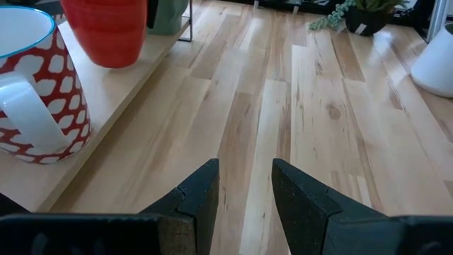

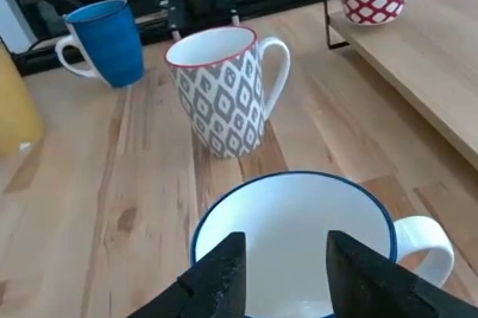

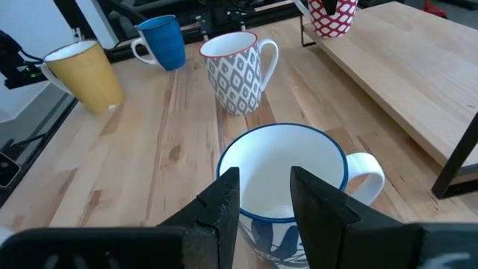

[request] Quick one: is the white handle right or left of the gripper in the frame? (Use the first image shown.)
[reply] left
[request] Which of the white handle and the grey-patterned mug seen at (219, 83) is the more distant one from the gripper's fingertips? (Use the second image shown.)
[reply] grey-patterned mug
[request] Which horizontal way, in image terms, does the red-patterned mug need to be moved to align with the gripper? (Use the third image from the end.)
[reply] right
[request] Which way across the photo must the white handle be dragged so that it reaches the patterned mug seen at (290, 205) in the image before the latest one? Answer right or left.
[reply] left
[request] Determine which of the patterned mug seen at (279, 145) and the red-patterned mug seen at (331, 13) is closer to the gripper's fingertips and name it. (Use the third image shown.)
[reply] patterned mug
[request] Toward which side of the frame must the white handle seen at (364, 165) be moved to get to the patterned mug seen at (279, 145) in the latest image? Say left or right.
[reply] left
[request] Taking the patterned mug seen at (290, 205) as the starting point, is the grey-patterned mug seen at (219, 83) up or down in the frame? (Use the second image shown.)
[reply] up
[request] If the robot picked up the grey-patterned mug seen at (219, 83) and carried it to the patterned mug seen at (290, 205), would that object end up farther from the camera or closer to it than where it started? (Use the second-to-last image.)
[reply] closer
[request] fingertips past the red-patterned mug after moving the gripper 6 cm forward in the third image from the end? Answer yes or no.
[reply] yes
